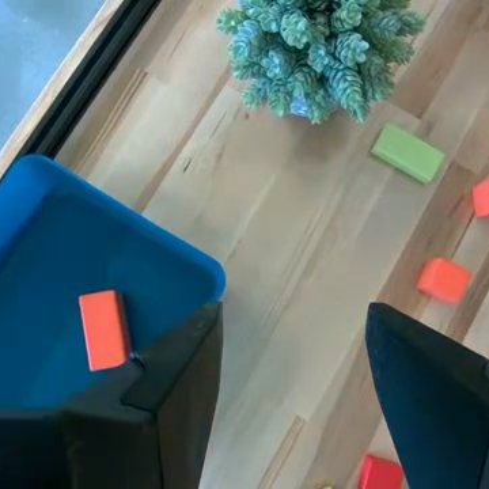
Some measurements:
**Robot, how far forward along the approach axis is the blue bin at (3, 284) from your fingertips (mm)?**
251

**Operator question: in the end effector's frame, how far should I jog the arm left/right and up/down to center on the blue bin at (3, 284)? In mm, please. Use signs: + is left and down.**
(+238, +105)

